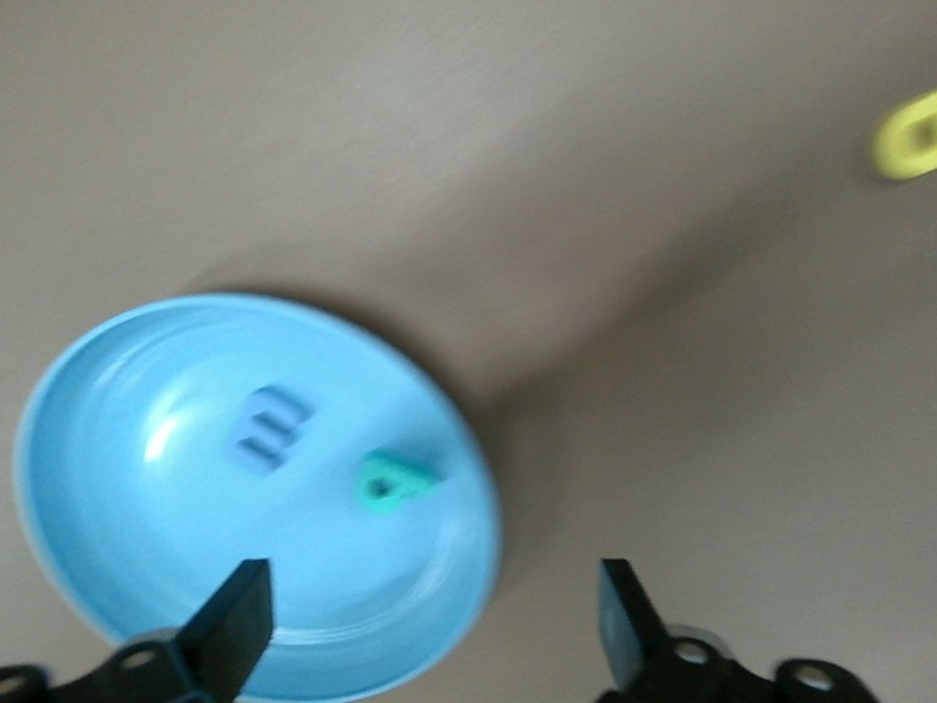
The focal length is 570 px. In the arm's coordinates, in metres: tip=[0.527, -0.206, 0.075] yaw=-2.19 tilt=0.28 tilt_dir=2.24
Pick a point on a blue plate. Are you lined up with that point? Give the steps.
Blue plate: at (117, 500)
Where the gripper would land: (458, 462)
Offset right in the image ≈ -0.155 m
Offset up in the image ≈ -0.029 m
Image right, in the arm's axes = (cos(yaw), sin(yaw)) = (cos(-2.19), sin(-2.19)) = (-0.580, -0.814)
Image up, in the arm's axes = (-sin(yaw), cos(yaw)) = (0.814, -0.580)
Move = offset right · image right + offset up · image up = -0.155 · (-0.580, -0.814) + (-0.029) · (0.814, -0.580) = (0.066, 0.143) m
New position = tip + move = (0.527, -0.206) + (0.066, 0.143) = (0.593, -0.063) m
Length of the move = √(0.066² + 0.143²) = 0.157 m
Lined up (within 0.02 m)? 0.157 ≥ 0.02, so no
